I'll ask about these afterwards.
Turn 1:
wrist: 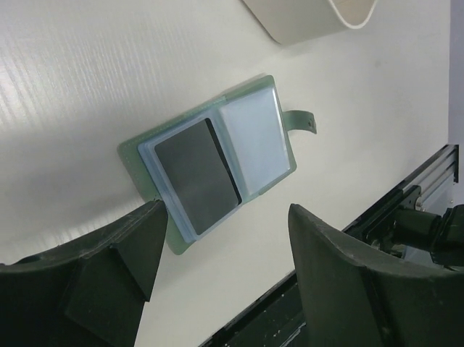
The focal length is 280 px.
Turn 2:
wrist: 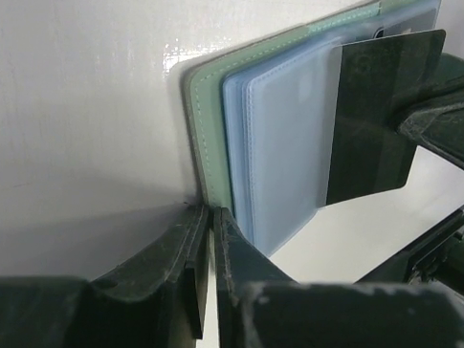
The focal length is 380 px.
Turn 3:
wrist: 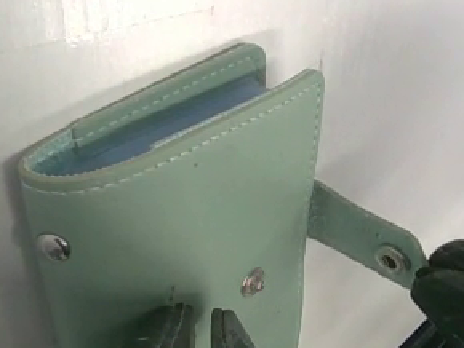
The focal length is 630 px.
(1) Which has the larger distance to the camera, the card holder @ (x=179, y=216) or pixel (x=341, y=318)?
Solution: Pixel (x=341, y=318)
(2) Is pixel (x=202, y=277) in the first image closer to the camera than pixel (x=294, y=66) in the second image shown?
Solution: No
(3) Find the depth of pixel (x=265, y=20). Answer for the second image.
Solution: Approx. 13.0 cm
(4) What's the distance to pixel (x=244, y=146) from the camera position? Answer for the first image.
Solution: Approx. 26.2 cm
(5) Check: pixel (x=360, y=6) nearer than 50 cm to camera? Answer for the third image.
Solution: Yes
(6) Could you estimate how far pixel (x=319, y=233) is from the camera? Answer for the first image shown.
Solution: Approx. 9.7 cm
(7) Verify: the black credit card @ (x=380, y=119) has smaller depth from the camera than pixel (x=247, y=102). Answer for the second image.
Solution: No
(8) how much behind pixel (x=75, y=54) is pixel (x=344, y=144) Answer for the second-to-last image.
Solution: Approx. 8.3 cm
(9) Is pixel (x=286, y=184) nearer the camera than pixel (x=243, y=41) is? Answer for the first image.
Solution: No
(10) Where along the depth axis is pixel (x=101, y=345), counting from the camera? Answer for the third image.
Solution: Approx. 13.7 cm
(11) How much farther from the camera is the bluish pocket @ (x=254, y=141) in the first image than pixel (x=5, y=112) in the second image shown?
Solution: 17.7 cm
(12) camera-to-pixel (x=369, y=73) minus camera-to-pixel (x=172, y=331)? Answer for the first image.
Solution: Approx. 13.3 cm
